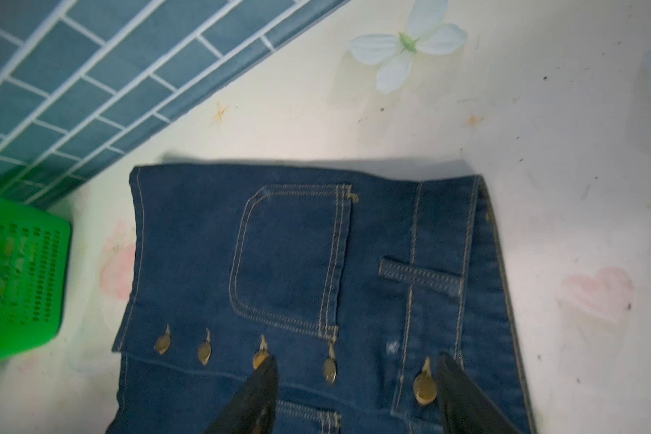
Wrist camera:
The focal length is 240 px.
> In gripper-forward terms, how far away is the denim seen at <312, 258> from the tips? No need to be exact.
13 cm
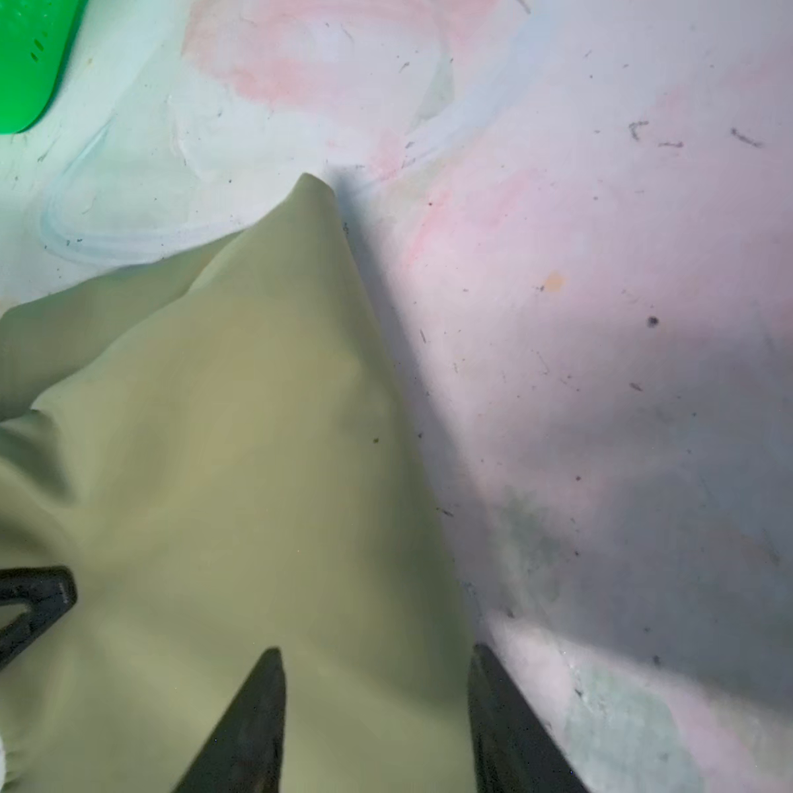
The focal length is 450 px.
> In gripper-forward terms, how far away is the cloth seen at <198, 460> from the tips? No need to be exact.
8 cm
